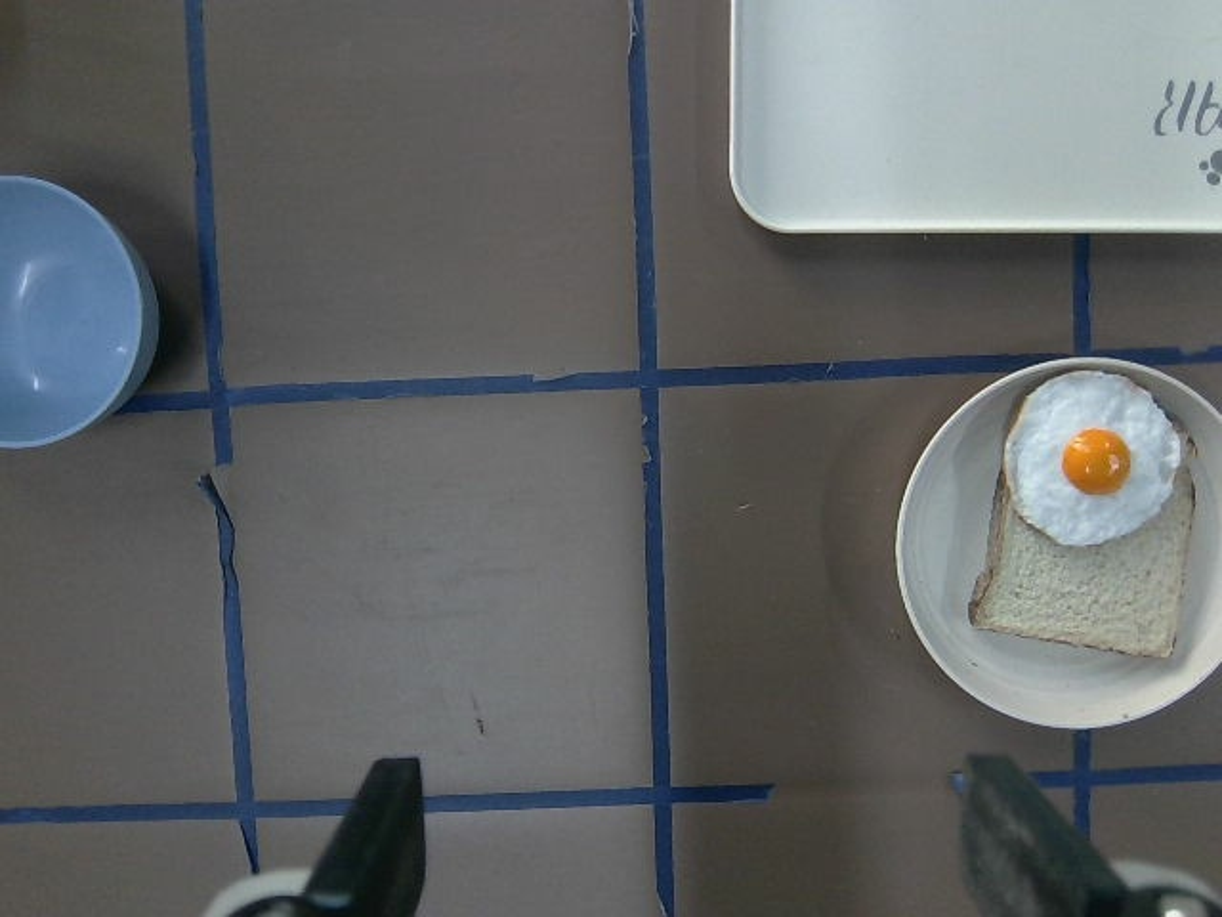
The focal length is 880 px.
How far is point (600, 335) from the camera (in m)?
0.49
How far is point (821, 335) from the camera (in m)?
0.49
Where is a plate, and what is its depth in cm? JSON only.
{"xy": [1041, 682], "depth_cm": 49.1}
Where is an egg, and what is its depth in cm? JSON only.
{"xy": [1093, 447], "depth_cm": 45.8}
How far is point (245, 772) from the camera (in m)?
0.51
